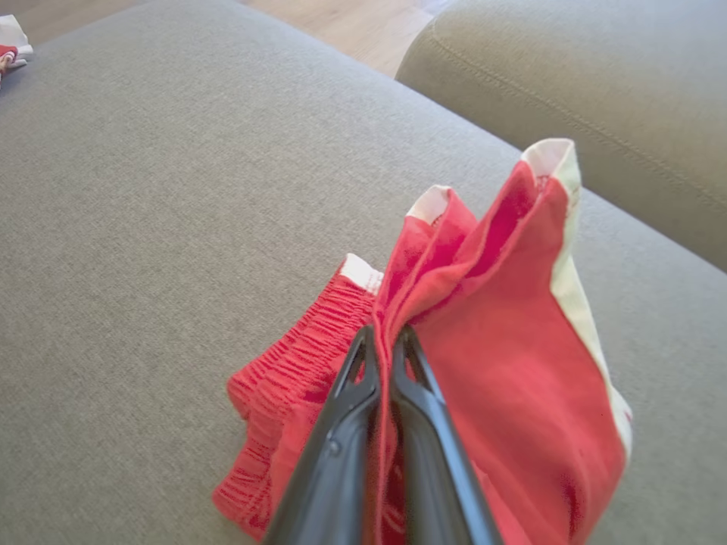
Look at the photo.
greater camera distance (the spot at pixel [394, 41], the spot at pixel [701, 176]) = The spot at pixel [394, 41].
the spot at pixel [231, 50] depth value = 37 centimeters.
depth excess of the spot at pixel [620, 195] over the spot at pixel [34, 154] = 10 centimeters.
the spot at pixel [106, 212] vs the spot at pixel [223, 316] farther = The spot at pixel [106, 212].
